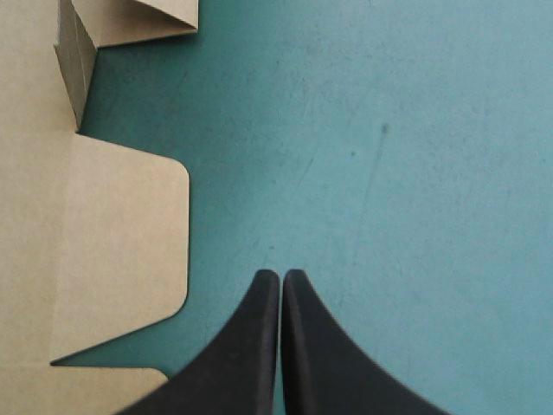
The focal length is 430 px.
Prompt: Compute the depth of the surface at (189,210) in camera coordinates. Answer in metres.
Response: 0.359 metres.

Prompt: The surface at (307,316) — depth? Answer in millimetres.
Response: 92 millimetres.

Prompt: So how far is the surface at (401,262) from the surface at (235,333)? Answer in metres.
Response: 0.276 metres.

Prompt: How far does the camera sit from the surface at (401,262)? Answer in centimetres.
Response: 33.9 centimetres.

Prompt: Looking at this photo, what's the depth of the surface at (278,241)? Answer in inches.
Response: 13.7 inches.

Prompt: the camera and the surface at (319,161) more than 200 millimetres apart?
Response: Yes.

